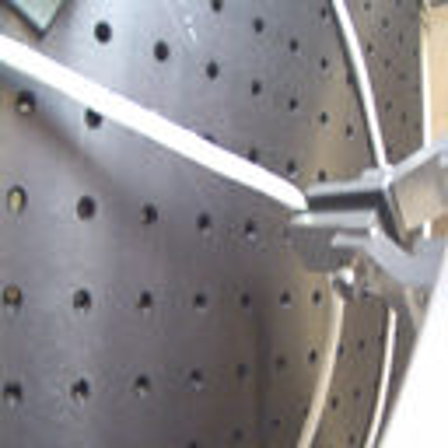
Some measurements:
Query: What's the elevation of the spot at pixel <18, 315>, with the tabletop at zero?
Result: Its height is 0.0 cm.
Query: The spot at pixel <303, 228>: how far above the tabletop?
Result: It's 4.2 cm up.
